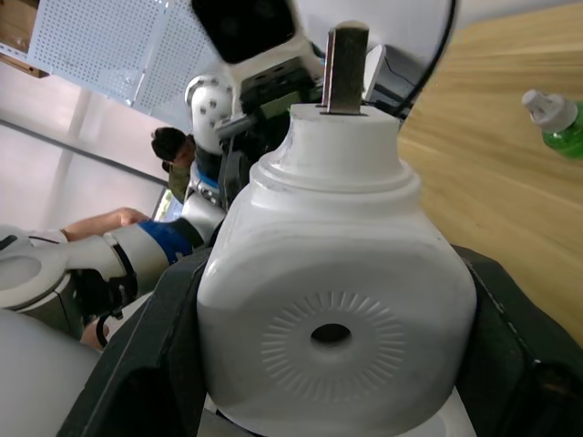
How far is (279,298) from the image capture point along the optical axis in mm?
66

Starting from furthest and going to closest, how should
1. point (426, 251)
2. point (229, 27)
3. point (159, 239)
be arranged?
point (159, 239)
point (229, 27)
point (426, 251)

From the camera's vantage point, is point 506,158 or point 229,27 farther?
point 506,158

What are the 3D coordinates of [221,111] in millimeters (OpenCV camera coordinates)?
(-55, -82, 272)

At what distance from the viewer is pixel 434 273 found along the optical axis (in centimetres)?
6.4

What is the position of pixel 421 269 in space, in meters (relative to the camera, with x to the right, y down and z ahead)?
(0.023, 0.009, 0.064)

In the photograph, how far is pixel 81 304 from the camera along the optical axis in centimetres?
27.4

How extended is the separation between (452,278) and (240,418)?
5.5 cm

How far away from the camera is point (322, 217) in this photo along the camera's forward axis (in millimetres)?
65

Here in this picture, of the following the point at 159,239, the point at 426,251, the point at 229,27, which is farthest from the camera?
the point at 159,239

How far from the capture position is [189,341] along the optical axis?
2.65 inches

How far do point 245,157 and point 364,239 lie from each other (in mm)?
136

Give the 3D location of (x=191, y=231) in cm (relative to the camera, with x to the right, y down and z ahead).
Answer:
(-9.2, 1.2, 32.4)

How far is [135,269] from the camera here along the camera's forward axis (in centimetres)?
28.8

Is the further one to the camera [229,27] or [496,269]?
[229,27]

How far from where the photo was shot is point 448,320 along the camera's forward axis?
0.220 feet

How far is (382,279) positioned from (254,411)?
0.138 ft

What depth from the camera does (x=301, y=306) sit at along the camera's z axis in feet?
0.221

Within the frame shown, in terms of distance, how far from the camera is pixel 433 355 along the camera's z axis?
0.071 metres

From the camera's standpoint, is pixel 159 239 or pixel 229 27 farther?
pixel 159 239

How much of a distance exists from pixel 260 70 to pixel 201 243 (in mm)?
190

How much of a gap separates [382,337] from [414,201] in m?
0.028

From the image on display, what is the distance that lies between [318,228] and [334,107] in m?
0.025
